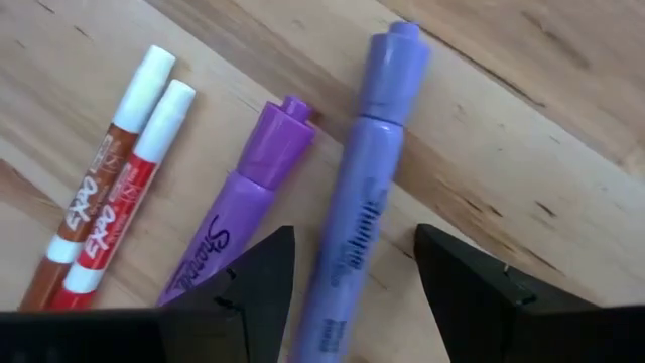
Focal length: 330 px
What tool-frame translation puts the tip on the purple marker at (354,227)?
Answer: Left: 0.003 metres, up: 0.009 metres and back: 0.011 metres.
